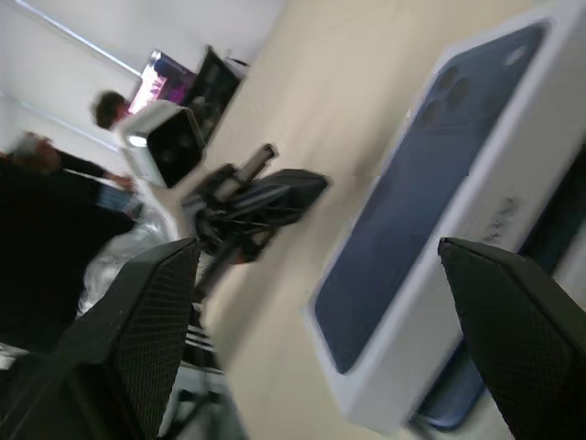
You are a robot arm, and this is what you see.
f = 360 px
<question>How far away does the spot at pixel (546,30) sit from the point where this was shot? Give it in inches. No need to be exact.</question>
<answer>5 in</answer>
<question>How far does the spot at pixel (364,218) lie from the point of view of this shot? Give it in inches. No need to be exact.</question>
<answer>8 in</answer>
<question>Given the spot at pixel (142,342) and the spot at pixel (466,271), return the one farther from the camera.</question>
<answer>The spot at pixel (466,271)</answer>
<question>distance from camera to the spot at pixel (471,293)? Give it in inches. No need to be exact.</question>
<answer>3 in</answer>
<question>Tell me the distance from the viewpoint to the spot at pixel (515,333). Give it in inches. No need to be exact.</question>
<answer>3 in</answer>
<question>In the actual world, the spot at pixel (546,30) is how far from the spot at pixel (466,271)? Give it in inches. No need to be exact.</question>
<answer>4 in</answer>
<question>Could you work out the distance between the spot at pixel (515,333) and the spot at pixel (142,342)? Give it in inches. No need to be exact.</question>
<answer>3 in</answer>
